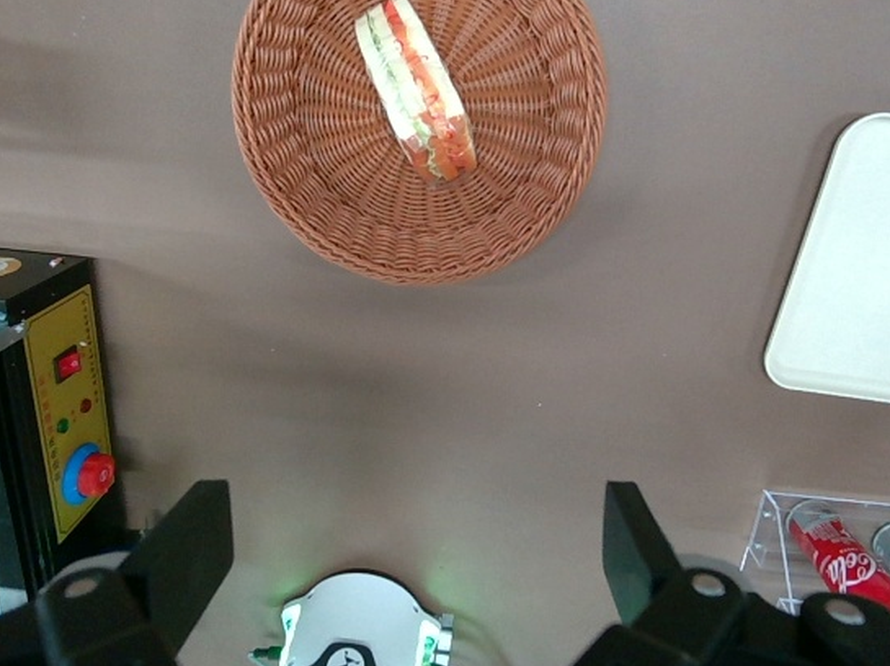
Prompt: Quick one: is the sandwich under 0.023 m wide? Write 1 for yes and 0 for no.
Response: 0

Prompt: The sandwich length? Tell me briefly.
Response: About 0.148 m, I think.

Prompt: Which has the larger distance to the camera, the basket or the sandwich? Tell me briefly.
Response: I think the basket.

